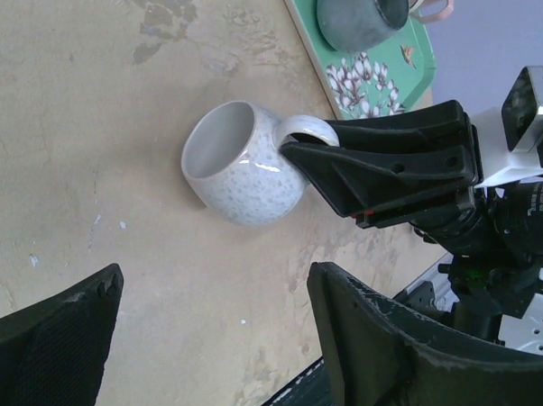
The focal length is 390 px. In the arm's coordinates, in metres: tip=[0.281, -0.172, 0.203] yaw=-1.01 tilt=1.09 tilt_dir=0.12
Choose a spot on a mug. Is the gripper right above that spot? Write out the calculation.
Mug: pixel (239, 168)
Going straight down, the gripper lands at: (73, 256)
Offset right in the image ~ 0.081 m
Offset up in the image ~ 0.064 m
Image right, in the arm's axes = (cos(yaw), sin(yaw)) = (cos(-1.01), sin(-1.01)) = (0.532, -0.847)
Image up, in the arm's axes = (-sin(yaw), cos(yaw)) = (0.847, 0.532)
Move = offset right * image right + offset up * image up = 0.081 * (0.532, -0.847) + 0.064 * (0.847, 0.532) = (0.097, -0.035) m
Goal = tip + move = (0.281, -0.172) + (0.097, -0.035) = (0.378, -0.207) m
Distance to move = sqrt(0.097**2 + (-0.035)**2) = 0.103 m
Lined up (within 0.02 m)? 0.103 >= 0.02, so no
